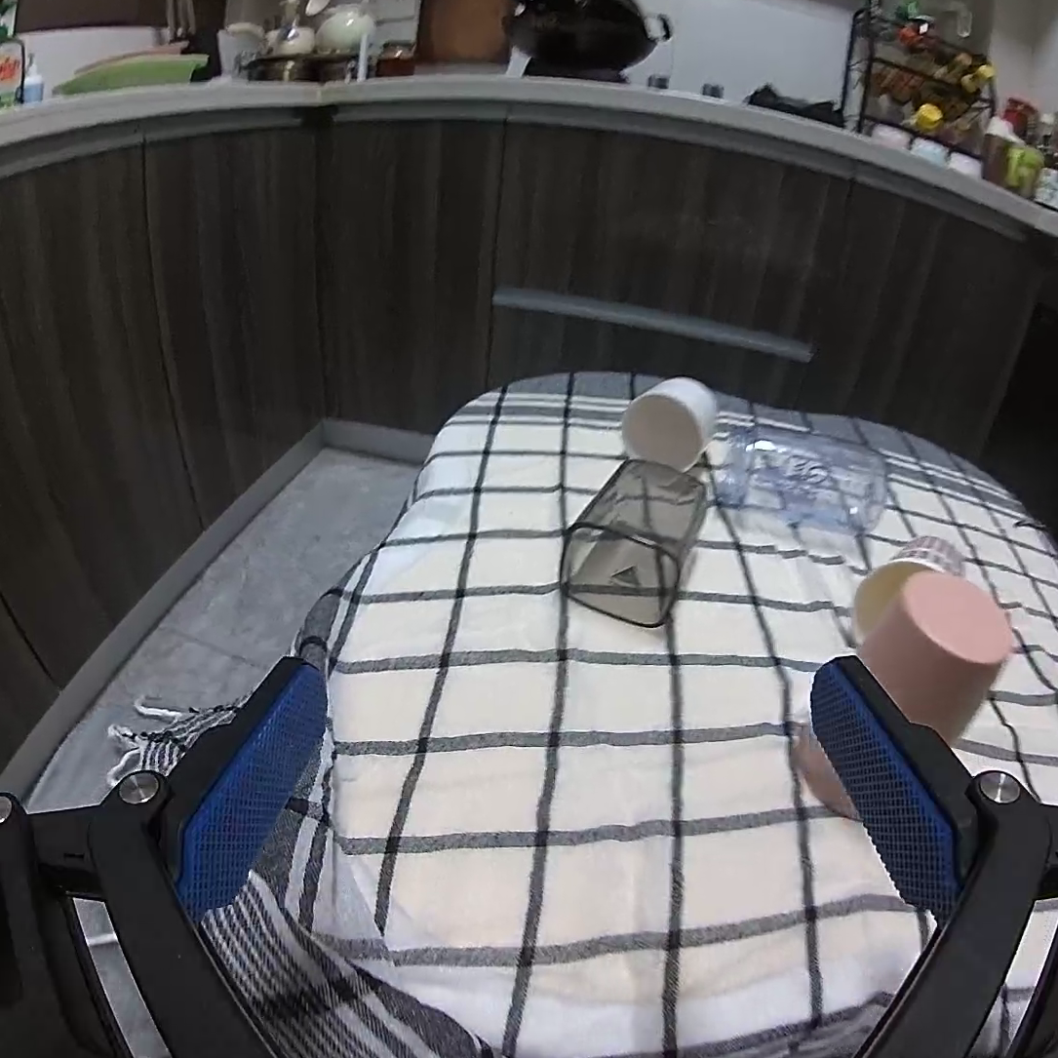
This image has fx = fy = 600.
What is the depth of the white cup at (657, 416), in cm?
46.7
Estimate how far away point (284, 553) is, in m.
1.037
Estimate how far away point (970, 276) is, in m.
0.846
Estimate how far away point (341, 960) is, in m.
0.152
